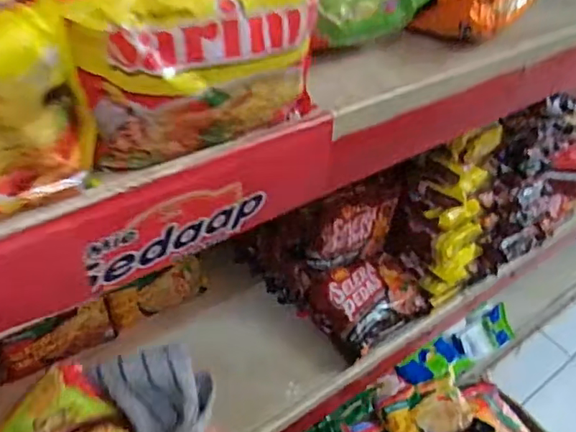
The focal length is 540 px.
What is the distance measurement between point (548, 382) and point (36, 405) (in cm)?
139.7

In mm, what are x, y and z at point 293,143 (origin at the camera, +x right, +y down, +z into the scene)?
(3, -44, 327)

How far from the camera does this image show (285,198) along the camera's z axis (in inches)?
13.65

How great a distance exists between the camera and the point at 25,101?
0.678 ft

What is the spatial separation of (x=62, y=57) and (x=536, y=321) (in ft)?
4.771

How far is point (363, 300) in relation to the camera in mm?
678

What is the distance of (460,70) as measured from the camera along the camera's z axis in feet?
1.310

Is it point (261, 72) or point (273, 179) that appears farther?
point (273, 179)

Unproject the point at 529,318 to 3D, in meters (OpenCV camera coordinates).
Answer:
(0.640, 0.272, 1.411)

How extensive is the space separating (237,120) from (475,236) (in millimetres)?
517

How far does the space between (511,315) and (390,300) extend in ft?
2.860

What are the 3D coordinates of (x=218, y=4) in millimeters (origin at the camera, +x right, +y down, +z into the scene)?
(-31, -95, 246)

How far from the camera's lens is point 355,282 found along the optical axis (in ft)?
2.270

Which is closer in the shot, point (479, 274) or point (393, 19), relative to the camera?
point (393, 19)

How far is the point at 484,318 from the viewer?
1.213 meters

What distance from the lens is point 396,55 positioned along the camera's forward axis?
421 mm

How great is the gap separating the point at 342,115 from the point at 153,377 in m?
0.220

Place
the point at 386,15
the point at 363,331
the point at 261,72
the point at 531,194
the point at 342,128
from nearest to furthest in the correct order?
the point at 261,72 → the point at 342,128 → the point at 386,15 → the point at 363,331 → the point at 531,194

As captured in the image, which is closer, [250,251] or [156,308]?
[156,308]

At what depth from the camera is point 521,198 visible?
2.451 ft

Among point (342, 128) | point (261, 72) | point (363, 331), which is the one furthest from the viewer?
point (363, 331)

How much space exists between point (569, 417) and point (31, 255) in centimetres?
151.2

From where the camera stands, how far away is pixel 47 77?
212 millimetres
